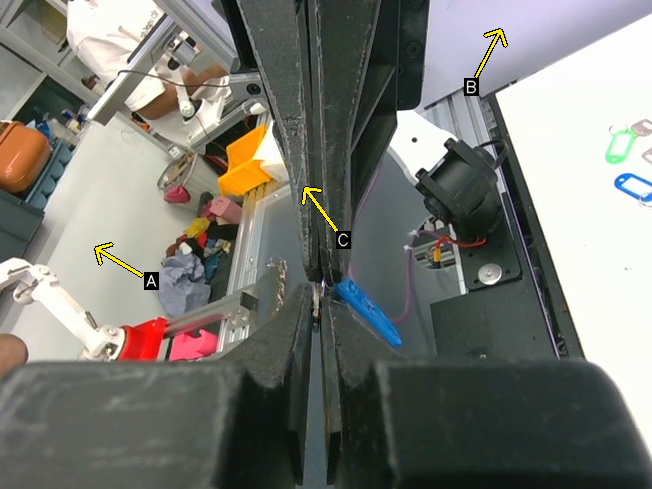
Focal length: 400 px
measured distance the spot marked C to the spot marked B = 674 mm
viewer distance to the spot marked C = 113 mm
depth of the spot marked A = 2235 mm
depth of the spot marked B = 630 mm
